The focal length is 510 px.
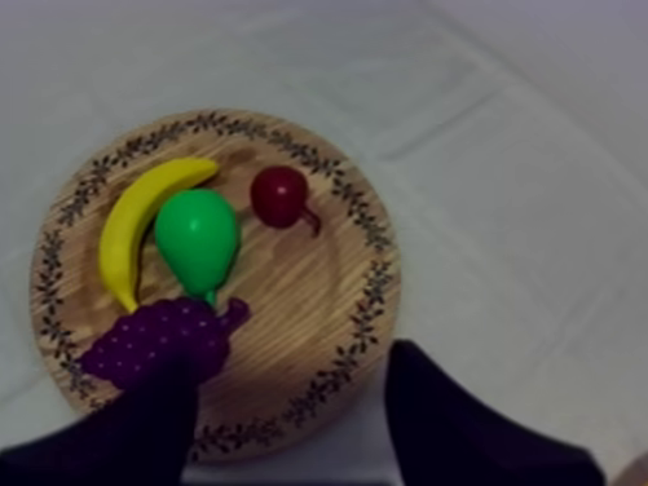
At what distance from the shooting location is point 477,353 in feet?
1.256

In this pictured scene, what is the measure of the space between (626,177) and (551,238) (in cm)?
14.2

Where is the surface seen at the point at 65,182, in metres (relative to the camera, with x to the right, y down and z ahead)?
(-0.238, -0.056, 0.419)

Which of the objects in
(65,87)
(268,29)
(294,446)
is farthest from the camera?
(268,29)

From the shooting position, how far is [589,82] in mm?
470

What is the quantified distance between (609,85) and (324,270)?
0.362 m

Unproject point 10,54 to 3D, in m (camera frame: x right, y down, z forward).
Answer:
(-0.370, -0.225, 0.482)

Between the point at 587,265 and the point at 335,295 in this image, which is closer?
the point at 335,295

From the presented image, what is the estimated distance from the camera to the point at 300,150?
43.8cm

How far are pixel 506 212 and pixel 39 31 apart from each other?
0.563m

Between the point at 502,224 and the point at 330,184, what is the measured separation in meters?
0.159

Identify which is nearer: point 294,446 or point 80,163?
point 294,446

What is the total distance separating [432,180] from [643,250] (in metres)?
0.236

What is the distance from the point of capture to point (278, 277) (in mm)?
395

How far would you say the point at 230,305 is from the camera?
350mm

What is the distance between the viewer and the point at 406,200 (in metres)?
0.434

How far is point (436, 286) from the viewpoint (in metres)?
0.404

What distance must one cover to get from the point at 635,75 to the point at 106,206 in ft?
1.729

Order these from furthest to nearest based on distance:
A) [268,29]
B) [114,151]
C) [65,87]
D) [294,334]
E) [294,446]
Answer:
[268,29], [65,87], [114,151], [294,334], [294,446]

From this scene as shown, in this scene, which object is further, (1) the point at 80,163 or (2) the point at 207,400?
(1) the point at 80,163

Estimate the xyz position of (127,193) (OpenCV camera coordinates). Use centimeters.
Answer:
(-15.7, -4.0, 38.0)

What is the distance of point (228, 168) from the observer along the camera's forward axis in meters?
0.432

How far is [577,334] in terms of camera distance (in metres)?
0.397
